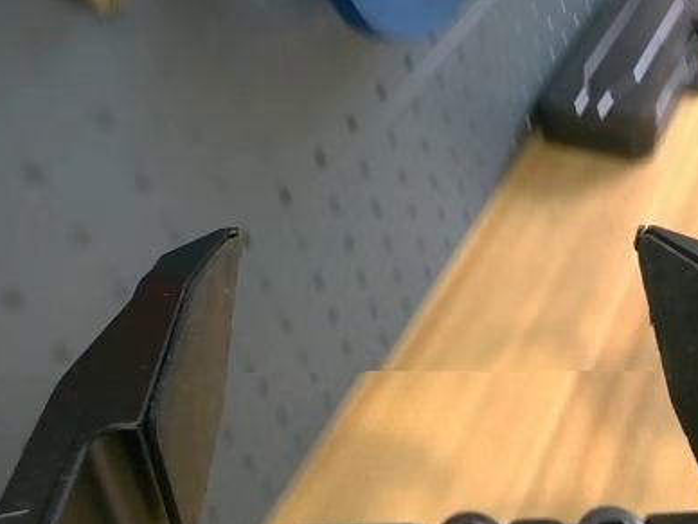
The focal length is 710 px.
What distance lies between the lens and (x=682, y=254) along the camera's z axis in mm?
112

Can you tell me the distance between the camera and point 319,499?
37.0cm

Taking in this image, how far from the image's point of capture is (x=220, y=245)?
12.0 cm

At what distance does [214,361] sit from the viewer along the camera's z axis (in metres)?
0.111

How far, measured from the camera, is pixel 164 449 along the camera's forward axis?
86 millimetres

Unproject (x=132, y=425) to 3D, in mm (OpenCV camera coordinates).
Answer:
(-23, 18, 81)

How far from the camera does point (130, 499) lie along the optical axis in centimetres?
8.6

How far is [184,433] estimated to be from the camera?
9.5 centimetres

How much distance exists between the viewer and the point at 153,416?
83mm

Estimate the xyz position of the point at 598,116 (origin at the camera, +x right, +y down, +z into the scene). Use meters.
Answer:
(0.198, -0.116, 0.544)

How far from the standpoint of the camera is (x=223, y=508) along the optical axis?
0.329 m
